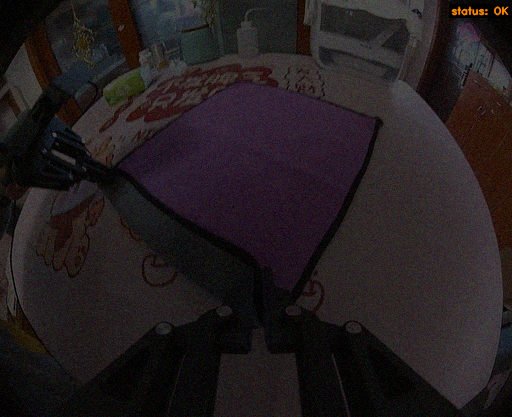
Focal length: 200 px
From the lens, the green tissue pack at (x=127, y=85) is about 35.3cm away.
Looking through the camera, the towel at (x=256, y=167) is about 21.4cm away.
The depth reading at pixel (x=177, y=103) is 31.8cm.
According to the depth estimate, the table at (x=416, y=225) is 17.4cm from the camera.
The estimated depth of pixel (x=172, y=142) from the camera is 24.9cm.
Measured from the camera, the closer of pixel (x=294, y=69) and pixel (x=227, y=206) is pixel (x=227, y=206).
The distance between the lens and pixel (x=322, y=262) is 16.5cm.
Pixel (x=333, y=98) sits 29.9cm from the camera.
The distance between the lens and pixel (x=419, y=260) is 15.5cm.
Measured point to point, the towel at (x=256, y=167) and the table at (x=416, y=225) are 20.4cm apart.
